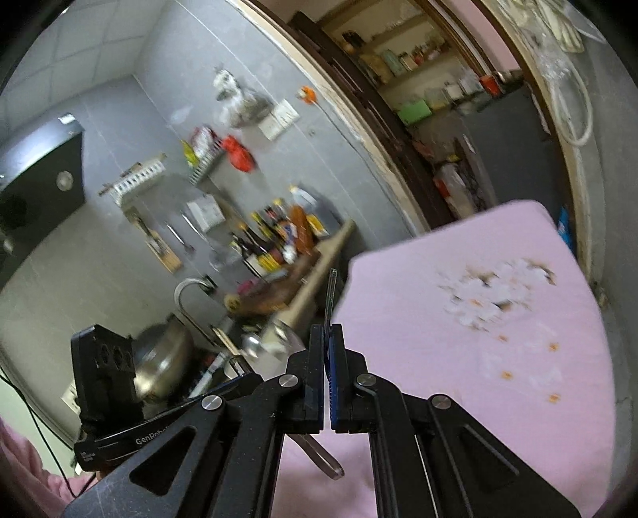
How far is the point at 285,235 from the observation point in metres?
1.082

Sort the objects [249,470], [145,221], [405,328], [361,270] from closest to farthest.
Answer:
[249,470]
[405,328]
[361,270]
[145,221]

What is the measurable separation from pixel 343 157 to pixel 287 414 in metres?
0.890

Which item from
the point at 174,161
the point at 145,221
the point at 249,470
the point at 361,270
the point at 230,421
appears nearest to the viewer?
the point at 249,470

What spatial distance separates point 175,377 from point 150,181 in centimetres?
81.7

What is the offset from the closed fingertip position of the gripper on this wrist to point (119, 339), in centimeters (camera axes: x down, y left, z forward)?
(3.2, 19.7, 4.1)

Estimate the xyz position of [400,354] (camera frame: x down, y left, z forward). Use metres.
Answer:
(0.129, -0.119, 0.338)

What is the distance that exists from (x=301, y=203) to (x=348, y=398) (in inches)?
36.12

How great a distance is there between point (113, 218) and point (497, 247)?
1.256 meters

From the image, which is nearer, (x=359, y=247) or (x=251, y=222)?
(x=359, y=247)

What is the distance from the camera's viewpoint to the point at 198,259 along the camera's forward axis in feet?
3.311

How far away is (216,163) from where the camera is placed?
3.426 ft

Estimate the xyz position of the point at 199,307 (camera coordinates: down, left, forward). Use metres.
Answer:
(0.167, 0.523, 0.960)

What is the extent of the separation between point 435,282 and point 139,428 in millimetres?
452

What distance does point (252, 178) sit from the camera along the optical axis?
3.417ft

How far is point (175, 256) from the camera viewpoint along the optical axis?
3.024 ft

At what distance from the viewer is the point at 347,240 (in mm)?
1054

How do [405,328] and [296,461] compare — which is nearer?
[296,461]

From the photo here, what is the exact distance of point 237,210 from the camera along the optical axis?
119.7 centimetres

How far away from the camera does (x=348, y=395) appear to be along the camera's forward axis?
0.251ft

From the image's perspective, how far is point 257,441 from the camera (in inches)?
2.04

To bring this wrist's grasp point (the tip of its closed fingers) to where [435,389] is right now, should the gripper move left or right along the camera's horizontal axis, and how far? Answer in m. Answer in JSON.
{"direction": "right", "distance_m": 0.140}

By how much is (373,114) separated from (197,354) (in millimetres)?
1579

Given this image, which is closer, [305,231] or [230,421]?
[230,421]

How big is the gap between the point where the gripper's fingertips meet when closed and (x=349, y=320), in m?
0.366

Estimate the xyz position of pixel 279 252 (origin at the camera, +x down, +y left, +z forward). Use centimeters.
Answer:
(-7.4, 18.0, 106.8)

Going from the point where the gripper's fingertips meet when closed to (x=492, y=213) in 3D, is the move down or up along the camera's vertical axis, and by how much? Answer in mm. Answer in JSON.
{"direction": "up", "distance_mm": 153}
